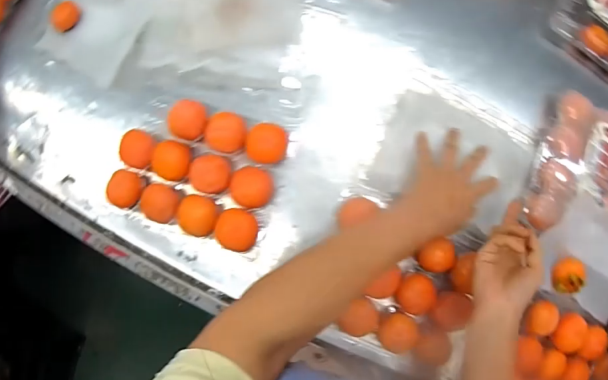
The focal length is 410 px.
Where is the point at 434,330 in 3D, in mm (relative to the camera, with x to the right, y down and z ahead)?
(165, 179, 481)

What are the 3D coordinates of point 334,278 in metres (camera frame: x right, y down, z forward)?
(0.024, 0.070, 0.321)

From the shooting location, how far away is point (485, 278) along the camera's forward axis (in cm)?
39.0

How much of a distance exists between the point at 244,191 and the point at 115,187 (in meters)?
0.167

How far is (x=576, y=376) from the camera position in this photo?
0.447 metres

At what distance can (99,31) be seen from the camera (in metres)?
0.509

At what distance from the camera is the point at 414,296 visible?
18.24 inches

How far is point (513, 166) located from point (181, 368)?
0.475 meters

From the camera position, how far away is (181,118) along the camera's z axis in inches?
19.19

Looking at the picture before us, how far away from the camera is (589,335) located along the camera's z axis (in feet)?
1.448

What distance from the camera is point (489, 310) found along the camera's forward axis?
1.212 ft

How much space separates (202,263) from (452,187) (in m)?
0.312

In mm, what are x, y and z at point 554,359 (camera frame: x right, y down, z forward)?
(343, 230, 452)

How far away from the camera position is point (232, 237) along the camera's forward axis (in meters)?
0.470

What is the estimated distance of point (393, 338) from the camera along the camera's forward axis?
46.9cm
